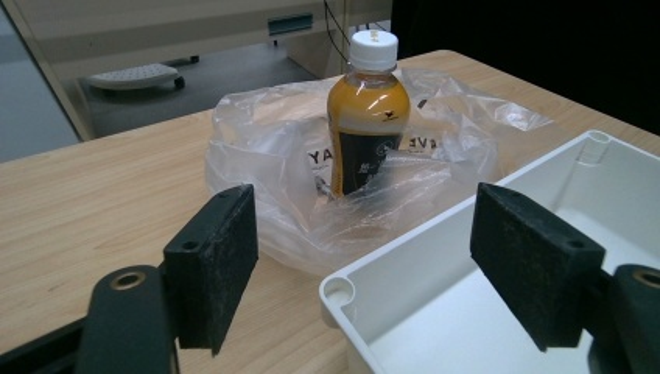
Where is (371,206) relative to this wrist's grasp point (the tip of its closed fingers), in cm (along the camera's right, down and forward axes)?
(1.6, 0.6, 9.8)

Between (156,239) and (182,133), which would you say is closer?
(156,239)

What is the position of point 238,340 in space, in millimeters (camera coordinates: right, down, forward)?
(-62, 107, 232)

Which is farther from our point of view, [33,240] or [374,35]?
[33,240]

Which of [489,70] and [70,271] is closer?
[70,271]

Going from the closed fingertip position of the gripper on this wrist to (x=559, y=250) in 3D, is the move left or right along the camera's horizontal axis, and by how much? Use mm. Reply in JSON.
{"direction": "right", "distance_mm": 35}

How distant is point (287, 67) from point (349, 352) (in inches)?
79.25

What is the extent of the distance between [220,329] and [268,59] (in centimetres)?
221.7

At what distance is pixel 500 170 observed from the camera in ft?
1.121

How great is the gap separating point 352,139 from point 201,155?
22.7 cm

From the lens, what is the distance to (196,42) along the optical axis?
131.0cm

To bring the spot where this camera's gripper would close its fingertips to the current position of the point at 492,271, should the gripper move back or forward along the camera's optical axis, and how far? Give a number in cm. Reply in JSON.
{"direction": "back", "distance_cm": 2.2}

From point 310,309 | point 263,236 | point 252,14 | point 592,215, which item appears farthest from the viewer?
point 252,14

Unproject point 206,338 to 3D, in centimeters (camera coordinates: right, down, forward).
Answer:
(-2.6, 3.2, 7.1)

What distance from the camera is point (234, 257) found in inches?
3.24

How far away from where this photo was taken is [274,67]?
2.013 metres

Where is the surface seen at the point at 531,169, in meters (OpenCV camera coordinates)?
(0.153, -0.013, 0.254)

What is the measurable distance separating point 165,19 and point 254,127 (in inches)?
46.50

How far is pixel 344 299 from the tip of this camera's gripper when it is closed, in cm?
8.3

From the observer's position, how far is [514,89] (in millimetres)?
538

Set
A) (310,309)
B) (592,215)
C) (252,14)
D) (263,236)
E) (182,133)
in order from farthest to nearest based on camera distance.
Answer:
(252,14), (182,133), (592,215), (310,309), (263,236)

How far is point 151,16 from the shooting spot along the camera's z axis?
1.176 metres

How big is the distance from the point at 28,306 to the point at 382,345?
259 millimetres

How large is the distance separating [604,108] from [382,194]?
127.0 centimetres

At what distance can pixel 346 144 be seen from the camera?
23.9 centimetres

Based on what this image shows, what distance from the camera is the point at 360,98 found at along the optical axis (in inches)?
8.60

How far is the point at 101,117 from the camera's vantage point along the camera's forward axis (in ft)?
5.135
